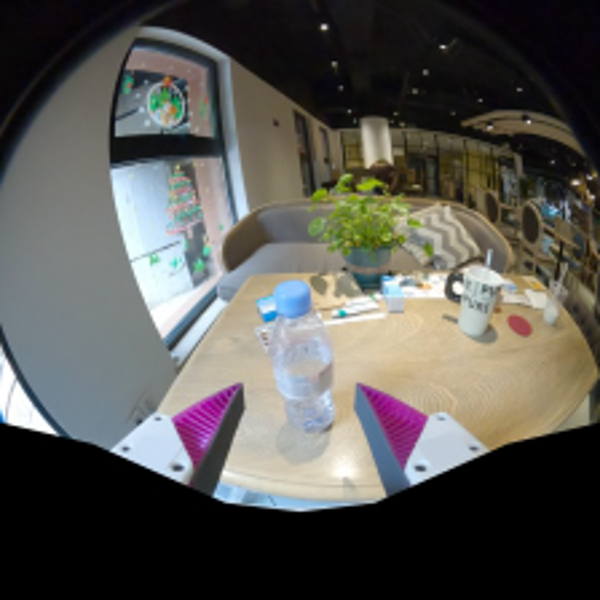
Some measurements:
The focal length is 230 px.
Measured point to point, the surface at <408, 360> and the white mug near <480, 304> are 7in apart.
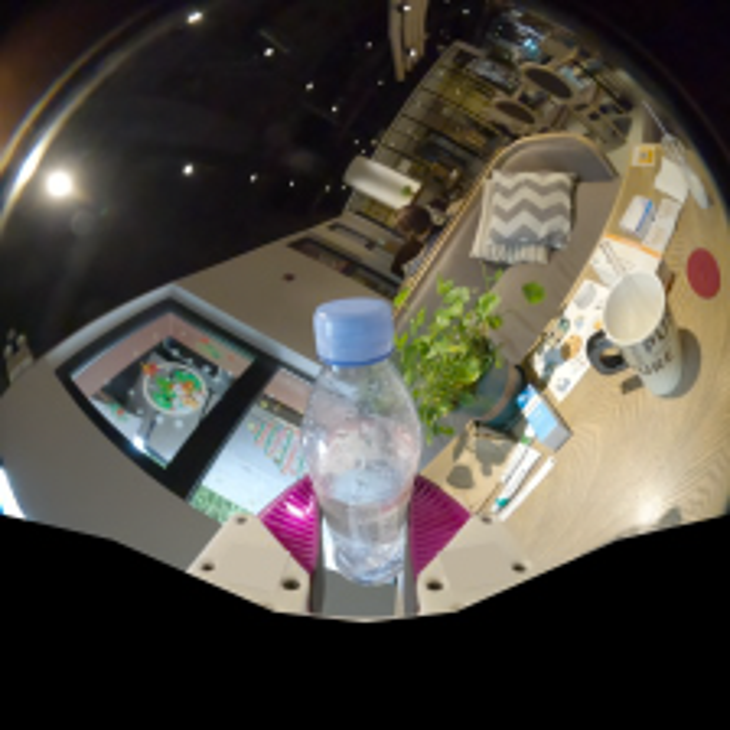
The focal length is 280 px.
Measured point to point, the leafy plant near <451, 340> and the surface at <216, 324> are 73in apart.
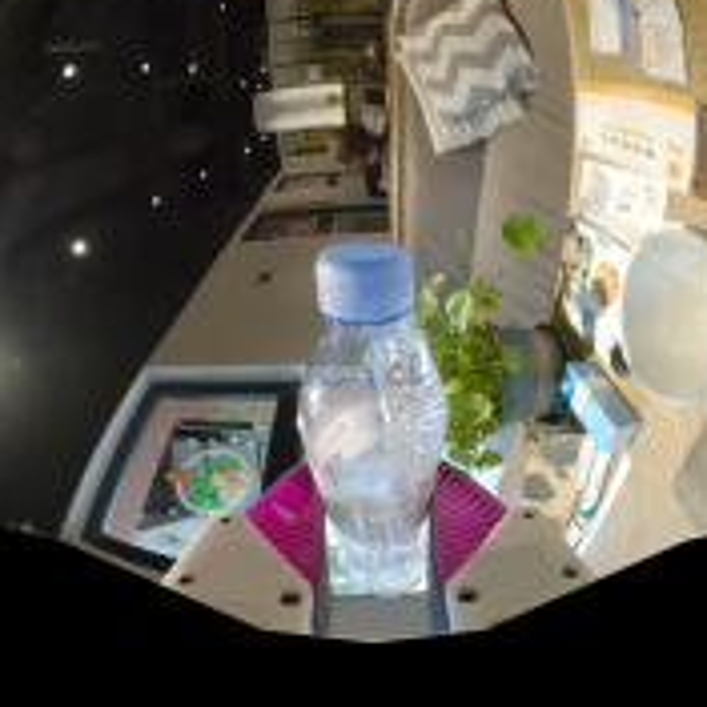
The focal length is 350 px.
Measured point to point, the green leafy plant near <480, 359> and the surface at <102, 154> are 112in apart.
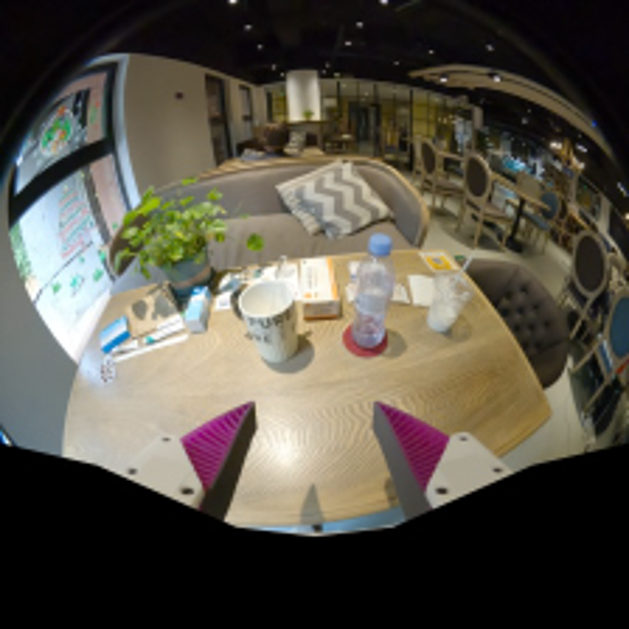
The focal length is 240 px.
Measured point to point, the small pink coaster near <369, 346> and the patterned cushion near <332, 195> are 40in apart.
